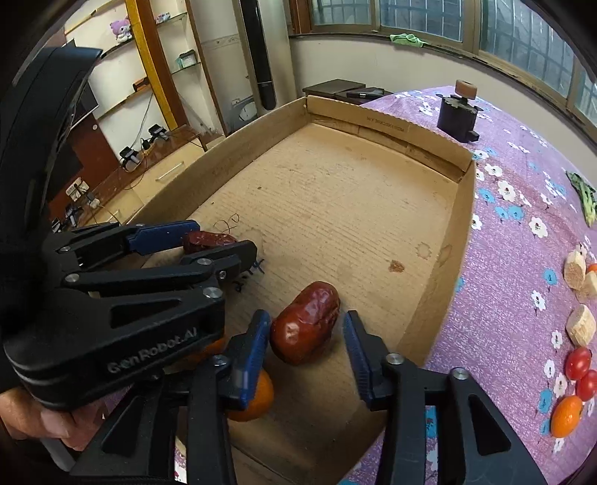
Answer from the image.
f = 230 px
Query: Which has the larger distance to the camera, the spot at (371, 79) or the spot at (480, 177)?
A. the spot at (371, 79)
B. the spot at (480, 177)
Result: A
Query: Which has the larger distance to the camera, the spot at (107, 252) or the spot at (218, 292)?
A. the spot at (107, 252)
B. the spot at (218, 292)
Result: A
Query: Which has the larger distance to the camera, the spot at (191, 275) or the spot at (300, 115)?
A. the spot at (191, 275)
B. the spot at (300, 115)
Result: B
